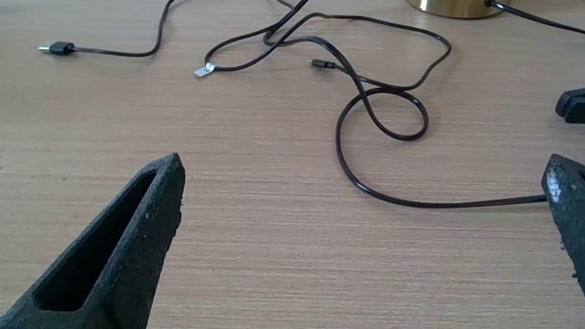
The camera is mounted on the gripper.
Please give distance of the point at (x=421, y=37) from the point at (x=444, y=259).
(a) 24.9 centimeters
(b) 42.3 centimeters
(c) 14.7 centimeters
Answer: a
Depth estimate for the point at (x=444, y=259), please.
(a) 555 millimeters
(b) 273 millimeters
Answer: b
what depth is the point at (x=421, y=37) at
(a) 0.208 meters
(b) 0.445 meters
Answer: b
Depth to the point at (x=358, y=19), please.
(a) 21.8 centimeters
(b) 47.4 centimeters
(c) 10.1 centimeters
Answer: b
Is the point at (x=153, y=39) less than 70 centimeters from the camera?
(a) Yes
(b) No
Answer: a
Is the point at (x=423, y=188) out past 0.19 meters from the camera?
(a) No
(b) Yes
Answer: b
